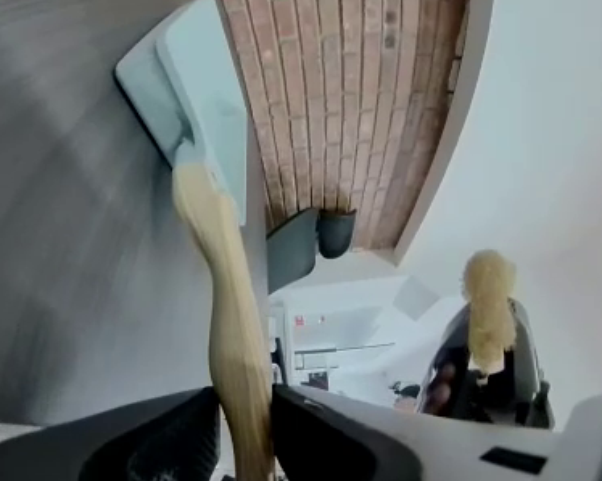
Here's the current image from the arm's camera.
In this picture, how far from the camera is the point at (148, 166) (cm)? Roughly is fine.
12 cm
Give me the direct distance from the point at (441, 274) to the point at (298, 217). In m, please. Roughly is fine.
1.04 m
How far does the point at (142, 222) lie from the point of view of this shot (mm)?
109 mm
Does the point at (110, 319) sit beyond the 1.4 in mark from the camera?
Yes
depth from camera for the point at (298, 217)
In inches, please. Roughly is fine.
37 in
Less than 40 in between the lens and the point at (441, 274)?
No
